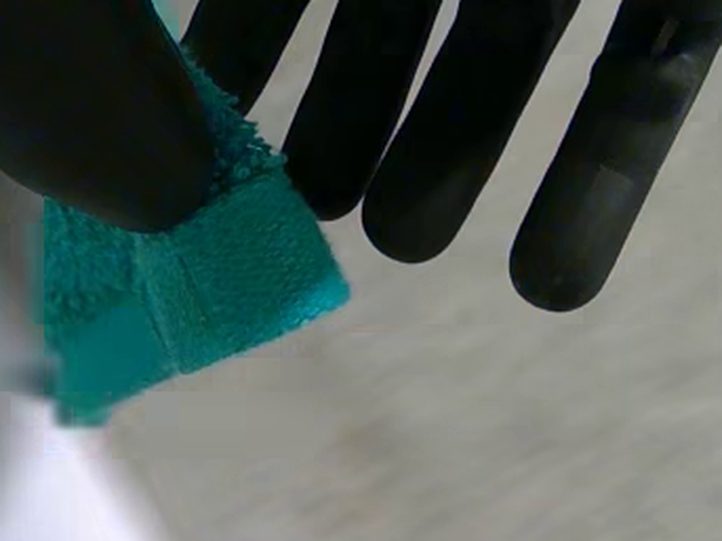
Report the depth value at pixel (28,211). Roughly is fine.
around 55 centimetres

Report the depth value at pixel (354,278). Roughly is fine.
around 53 centimetres

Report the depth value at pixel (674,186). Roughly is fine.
around 52 centimetres

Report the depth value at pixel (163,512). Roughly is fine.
around 55 centimetres

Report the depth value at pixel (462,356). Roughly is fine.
around 53 centimetres

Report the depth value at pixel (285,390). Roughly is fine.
around 54 centimetres

